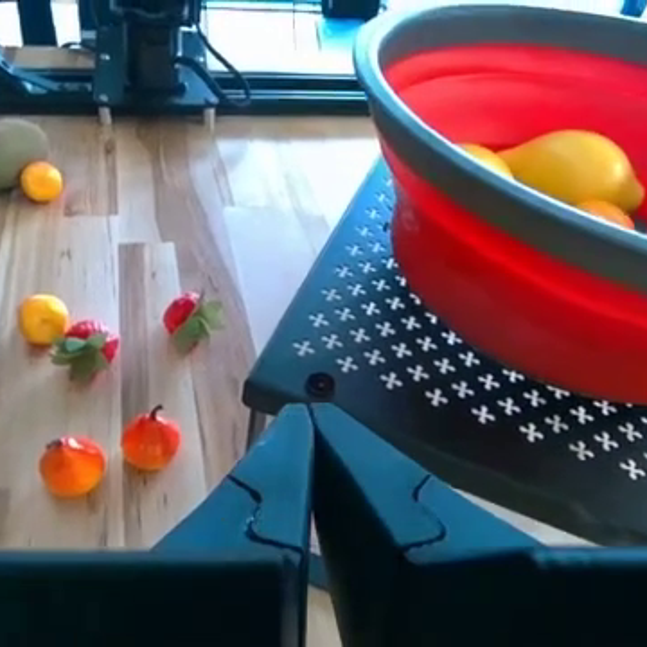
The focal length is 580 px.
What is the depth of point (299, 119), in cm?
64.0
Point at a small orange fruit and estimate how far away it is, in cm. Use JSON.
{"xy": [72, 464], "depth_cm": 28.9}
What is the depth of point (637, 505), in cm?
17.4
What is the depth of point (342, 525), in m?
0.079
